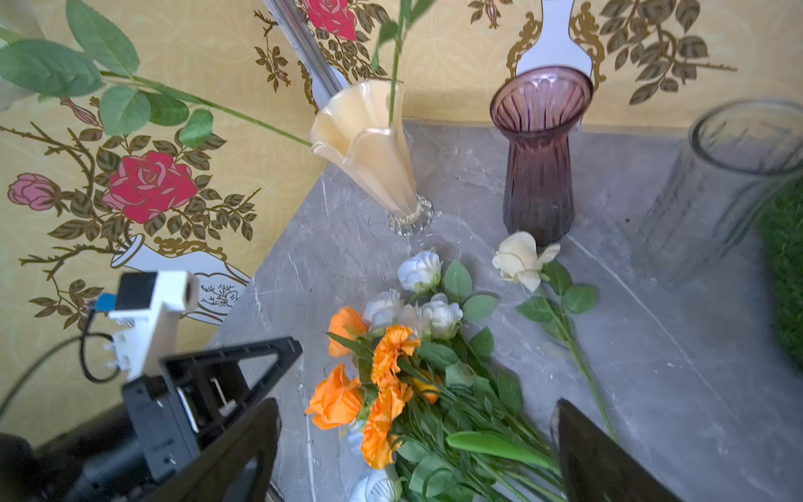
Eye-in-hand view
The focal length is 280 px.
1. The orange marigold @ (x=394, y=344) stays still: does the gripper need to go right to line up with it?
nope
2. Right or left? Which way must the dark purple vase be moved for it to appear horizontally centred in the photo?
left
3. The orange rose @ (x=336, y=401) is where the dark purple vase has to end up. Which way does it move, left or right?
left
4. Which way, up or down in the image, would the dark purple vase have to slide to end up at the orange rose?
down
